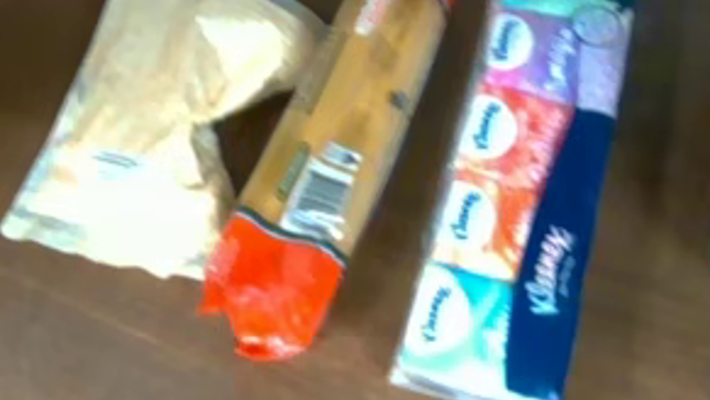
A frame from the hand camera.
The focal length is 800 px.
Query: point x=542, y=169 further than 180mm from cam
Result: yes
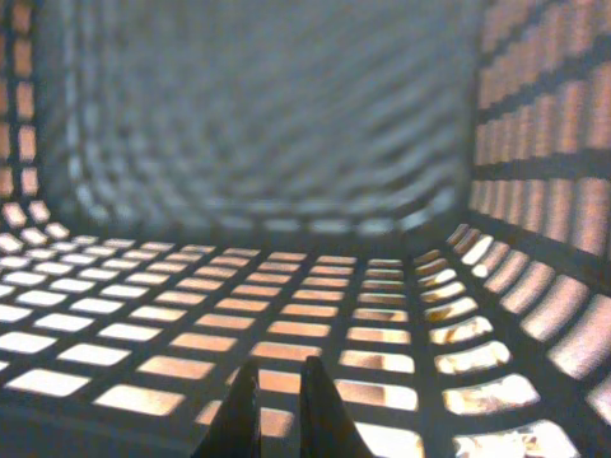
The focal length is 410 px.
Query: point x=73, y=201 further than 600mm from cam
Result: no
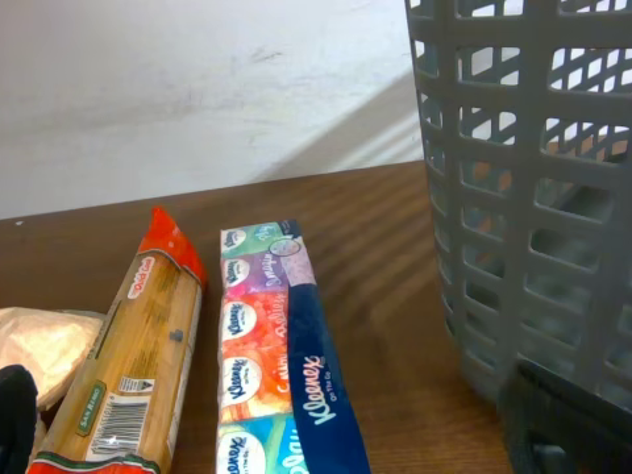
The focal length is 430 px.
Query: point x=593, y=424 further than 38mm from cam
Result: yes
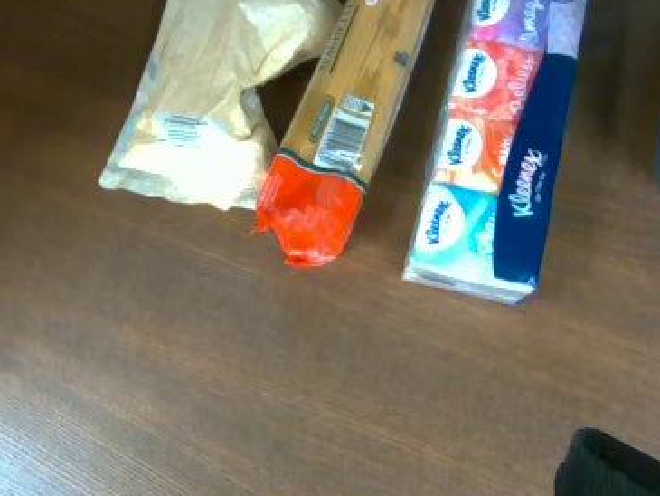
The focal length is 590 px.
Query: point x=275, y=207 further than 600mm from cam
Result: no
